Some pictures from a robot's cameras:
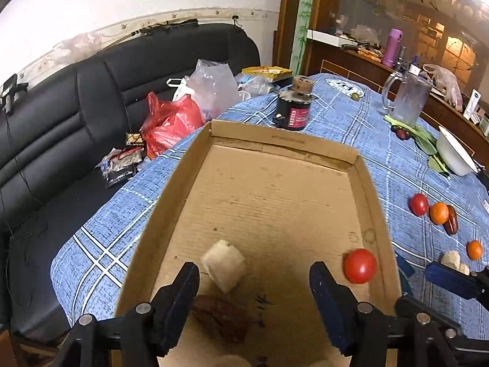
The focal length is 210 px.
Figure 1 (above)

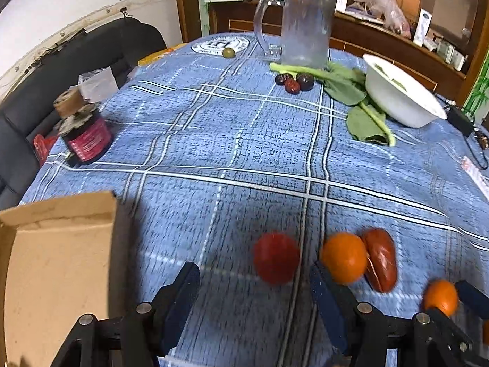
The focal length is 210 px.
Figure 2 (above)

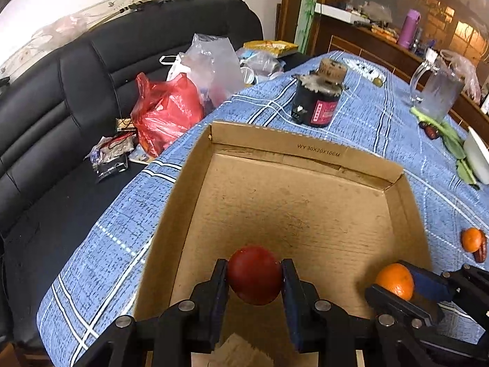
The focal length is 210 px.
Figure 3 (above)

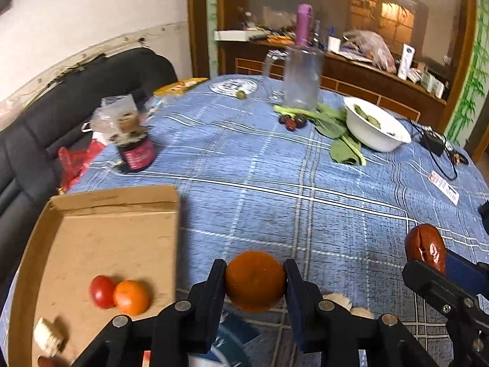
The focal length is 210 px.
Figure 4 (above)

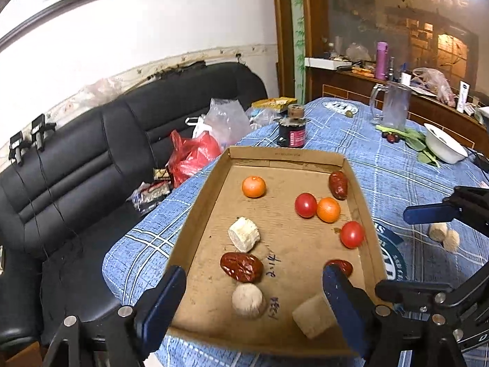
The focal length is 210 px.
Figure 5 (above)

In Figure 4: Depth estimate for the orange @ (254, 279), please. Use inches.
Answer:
3.9 in
